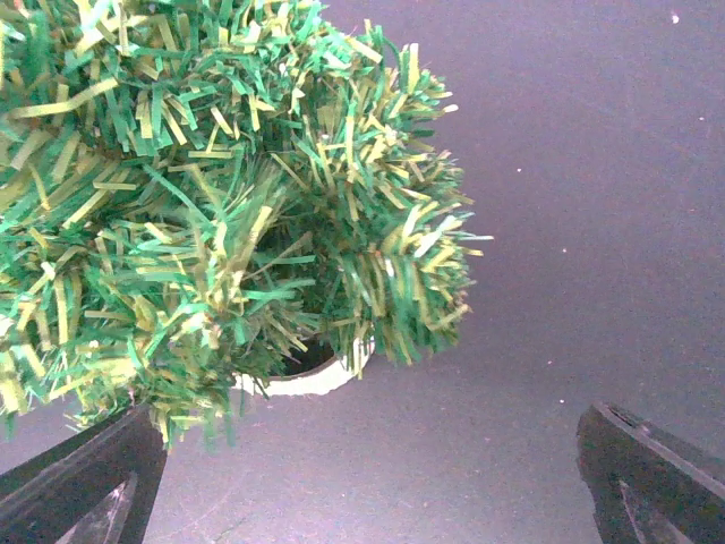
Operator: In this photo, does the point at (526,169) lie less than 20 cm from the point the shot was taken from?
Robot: no
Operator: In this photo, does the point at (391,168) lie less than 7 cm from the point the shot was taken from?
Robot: no
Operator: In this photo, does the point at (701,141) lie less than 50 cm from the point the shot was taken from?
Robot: yes
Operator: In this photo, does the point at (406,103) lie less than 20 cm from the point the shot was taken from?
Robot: yes
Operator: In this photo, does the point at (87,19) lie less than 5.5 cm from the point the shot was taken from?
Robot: no
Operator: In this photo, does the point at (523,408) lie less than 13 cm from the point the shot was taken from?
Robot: no
